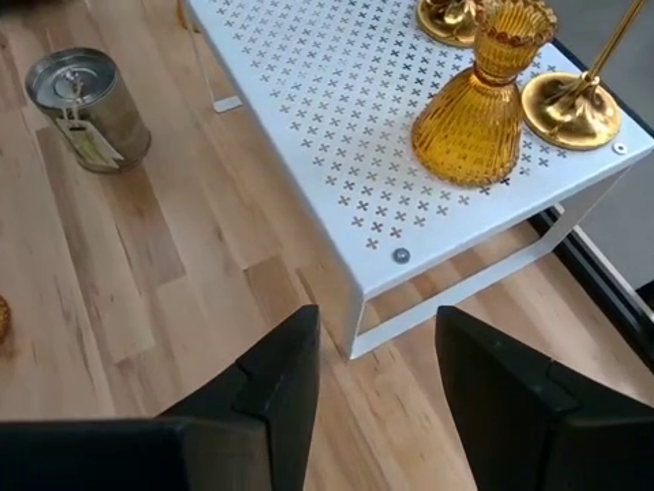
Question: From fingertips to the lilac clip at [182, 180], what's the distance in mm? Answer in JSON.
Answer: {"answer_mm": null}

